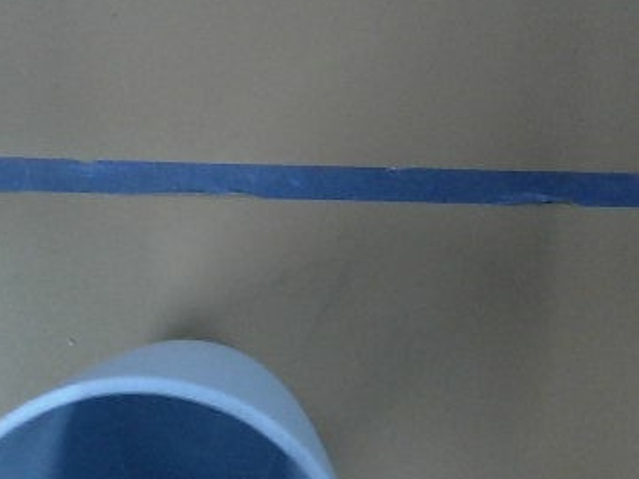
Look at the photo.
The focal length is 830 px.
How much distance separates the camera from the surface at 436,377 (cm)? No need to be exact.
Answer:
24 centimeters
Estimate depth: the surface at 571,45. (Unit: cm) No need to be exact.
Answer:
24 centimeters
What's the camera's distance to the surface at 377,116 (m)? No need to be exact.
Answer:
0.24 meters
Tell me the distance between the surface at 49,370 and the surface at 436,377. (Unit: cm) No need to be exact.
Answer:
11 centimeters
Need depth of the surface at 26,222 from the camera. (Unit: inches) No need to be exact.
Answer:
9 inches
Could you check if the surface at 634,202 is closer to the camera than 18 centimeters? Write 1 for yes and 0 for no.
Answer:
0
